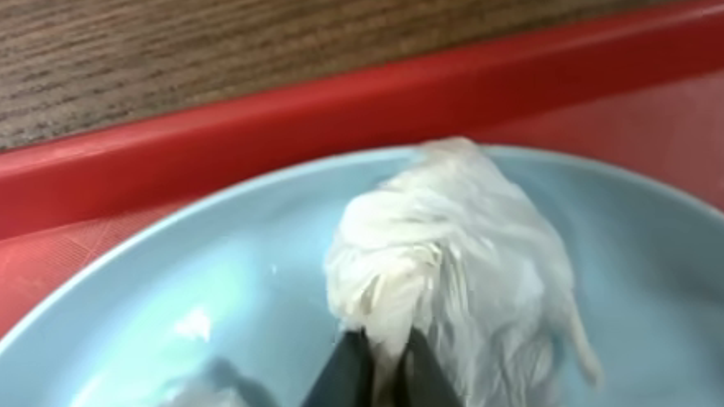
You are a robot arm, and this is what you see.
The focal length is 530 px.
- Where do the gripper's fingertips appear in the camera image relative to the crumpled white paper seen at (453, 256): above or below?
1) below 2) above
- 1
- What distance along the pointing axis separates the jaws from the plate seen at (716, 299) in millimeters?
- 8mm
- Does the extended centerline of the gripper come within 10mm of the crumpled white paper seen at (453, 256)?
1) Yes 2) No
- 2
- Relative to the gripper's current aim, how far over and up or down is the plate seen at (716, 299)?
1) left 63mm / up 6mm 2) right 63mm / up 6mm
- 2
